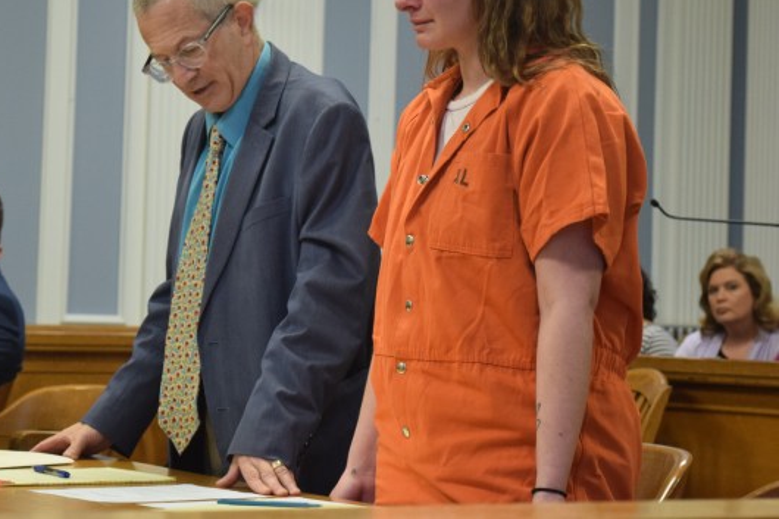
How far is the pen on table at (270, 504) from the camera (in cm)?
329.9
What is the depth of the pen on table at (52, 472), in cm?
384.0
